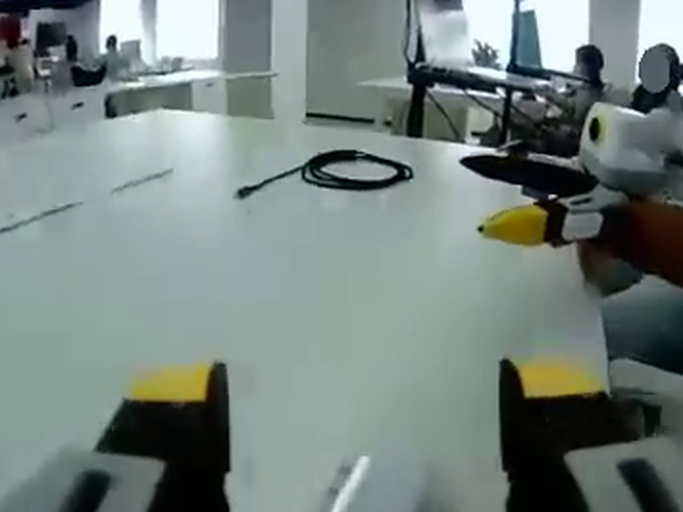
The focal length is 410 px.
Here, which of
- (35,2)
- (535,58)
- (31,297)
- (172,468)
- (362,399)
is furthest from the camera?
(35,2)

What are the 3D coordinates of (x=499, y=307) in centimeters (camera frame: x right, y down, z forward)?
(11.8, 4.2, 29.1)

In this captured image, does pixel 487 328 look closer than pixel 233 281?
Yes

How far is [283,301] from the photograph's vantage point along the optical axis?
0.982 feet

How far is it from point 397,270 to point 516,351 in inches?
5.10

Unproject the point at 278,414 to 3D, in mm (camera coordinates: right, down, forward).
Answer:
(-34, 86, 204)

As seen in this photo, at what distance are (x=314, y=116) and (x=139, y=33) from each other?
3172 millimetres

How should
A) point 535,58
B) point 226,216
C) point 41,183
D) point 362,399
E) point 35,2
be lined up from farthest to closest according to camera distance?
point 35,2 → point 535,58 → point 41,183 → point 226,216 → point 362,399

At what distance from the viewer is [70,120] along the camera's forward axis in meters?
1.965

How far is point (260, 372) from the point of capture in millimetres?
232

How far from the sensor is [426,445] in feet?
0.605

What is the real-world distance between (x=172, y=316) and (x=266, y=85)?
4.520 meters

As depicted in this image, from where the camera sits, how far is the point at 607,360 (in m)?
0.223

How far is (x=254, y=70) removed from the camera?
14.553ft

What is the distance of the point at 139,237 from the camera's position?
1.242ft

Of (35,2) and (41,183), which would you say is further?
(35,2)

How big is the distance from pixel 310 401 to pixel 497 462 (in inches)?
4.04

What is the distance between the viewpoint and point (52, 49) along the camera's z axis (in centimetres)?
371.5

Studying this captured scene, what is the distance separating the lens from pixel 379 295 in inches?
12.19

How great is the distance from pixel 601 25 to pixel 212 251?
4.845 meters

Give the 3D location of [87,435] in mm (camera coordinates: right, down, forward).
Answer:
(-132, 103, 169)

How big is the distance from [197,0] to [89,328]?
615.3 cm

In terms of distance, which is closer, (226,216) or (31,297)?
(31,297)
